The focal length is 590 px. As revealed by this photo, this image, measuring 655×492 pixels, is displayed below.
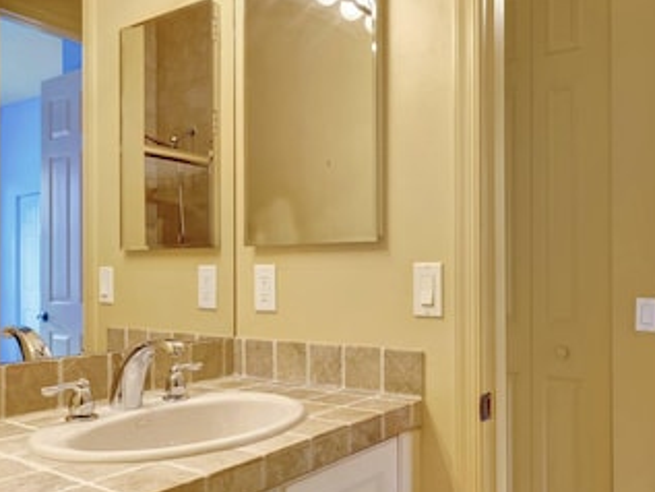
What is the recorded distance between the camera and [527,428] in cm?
218

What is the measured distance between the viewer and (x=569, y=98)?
2.12 m

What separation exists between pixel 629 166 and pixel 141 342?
1.62 metres

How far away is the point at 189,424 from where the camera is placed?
1311mm

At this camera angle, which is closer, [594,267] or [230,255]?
[230,255]

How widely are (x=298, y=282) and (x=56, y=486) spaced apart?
792mm

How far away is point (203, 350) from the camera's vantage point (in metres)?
1.60

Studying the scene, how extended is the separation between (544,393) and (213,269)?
1314 mm

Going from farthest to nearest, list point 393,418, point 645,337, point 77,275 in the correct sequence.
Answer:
point 645,337 → point 77,275 → point 393,418

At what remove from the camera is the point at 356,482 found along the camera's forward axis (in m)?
1.12

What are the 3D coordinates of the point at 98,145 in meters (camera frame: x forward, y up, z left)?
(1.52, 0.24, 0.55)

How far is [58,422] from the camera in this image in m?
1.19

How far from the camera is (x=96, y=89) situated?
1.51 m

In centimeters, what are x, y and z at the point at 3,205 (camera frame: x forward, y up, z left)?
(127, 8, 64)

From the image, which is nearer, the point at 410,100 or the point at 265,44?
the point at 410,100

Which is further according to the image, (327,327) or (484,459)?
(327,327)

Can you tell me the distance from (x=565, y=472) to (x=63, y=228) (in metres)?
1.83

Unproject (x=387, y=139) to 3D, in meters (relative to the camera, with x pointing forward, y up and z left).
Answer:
(1.37, 0.24, -0.14)

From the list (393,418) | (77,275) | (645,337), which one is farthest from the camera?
(645,337)

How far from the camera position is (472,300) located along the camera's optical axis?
4.00 ft

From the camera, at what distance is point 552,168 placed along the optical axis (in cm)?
216

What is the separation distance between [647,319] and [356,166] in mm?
1170

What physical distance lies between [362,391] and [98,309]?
66 cm
